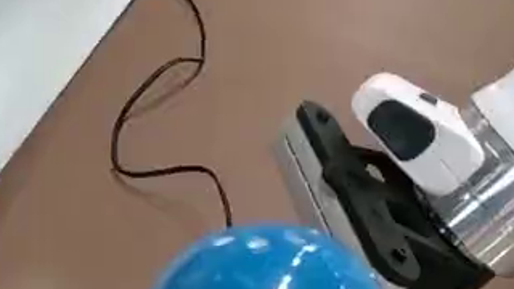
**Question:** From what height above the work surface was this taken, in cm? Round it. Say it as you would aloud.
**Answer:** forty-four centimetres

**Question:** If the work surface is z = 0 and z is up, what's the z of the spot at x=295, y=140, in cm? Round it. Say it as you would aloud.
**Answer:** twenty-one centimetres

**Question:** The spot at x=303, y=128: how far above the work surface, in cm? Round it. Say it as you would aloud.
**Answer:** twenty-two centimetres

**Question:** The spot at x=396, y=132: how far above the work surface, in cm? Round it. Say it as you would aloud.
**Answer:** twenty-three centimetres

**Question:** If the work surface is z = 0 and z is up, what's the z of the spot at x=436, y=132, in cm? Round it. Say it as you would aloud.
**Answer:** twenty-four centimetres

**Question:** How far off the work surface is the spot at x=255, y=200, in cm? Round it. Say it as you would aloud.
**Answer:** zero centimetres

